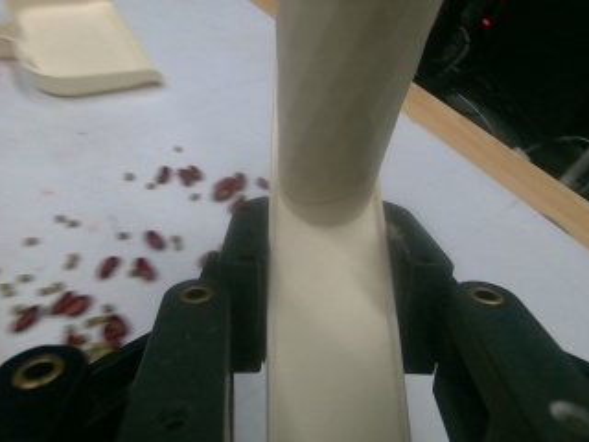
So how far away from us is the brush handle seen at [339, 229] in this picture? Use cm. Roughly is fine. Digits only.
9
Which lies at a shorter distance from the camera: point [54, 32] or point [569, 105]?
point [54, 32]
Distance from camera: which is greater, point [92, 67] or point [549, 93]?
point [549, 93]
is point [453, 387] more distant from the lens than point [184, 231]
no
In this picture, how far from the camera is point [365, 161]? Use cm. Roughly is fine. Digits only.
9
